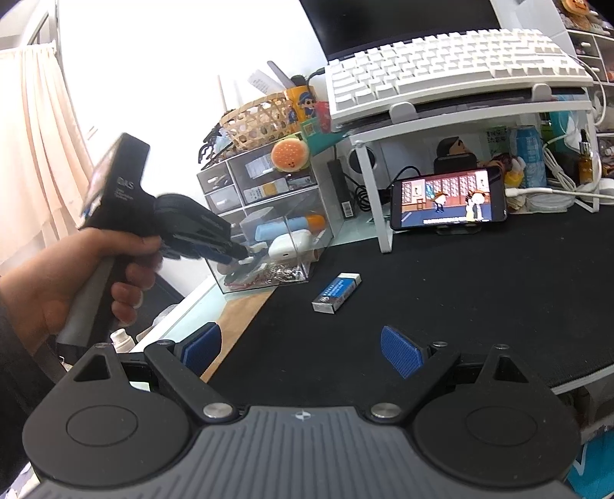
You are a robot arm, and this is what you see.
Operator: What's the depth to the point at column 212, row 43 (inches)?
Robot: 19.7 inches.
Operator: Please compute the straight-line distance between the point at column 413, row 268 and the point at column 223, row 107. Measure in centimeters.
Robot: 49.3 centimeters.
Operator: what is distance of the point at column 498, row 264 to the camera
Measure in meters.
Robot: 0.236 meters.
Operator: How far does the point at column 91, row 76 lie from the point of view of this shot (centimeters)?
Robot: 61.2 centimeters.
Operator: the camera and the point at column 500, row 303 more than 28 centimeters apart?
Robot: No.
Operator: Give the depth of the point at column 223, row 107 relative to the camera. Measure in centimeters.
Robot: 52.2 centimeters.
